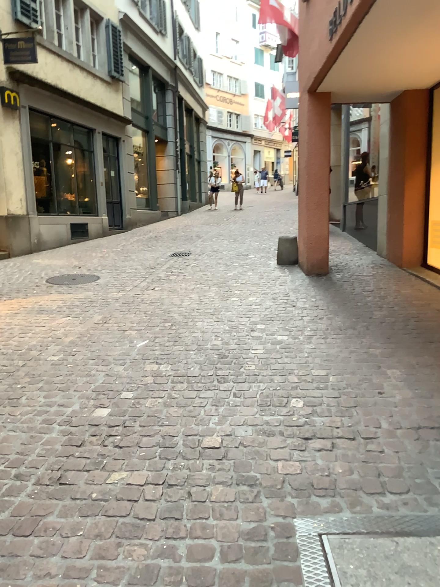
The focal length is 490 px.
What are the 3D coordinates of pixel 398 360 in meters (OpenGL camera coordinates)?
(1.22, -0.49, -3.31)

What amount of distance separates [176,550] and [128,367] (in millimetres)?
1833

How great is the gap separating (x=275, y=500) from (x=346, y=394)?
3.44 ft

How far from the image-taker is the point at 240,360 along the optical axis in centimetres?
348

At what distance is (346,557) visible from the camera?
1.66m

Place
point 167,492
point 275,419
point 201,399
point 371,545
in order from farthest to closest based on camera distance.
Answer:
point 201,399 > point 275,419 > point 167,492 > point 371,545

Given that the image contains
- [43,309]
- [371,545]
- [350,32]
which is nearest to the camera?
[371,545]

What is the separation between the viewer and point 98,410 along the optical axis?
9.22ft

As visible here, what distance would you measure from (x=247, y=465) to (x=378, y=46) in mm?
3892

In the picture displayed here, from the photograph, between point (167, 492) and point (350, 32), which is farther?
point (350, 32)

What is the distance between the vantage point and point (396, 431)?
2426mm

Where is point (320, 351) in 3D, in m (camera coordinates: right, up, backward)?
(0.74, -0.47, -3.56)

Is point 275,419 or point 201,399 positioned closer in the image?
point 275,419

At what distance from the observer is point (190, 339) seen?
3965 mm

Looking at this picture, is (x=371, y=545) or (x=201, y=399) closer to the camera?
(x=371, y=545)

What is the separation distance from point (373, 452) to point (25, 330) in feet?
10.7

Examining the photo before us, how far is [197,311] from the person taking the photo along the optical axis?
4727 millimetres

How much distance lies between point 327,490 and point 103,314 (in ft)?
10.6

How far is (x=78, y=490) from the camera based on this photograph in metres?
2.08

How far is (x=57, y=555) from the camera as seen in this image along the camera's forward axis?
173 cm

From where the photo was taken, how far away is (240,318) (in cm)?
446

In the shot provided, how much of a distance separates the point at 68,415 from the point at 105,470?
2.15 feet

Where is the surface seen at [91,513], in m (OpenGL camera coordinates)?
(-0.50, -0.90, -1.93)
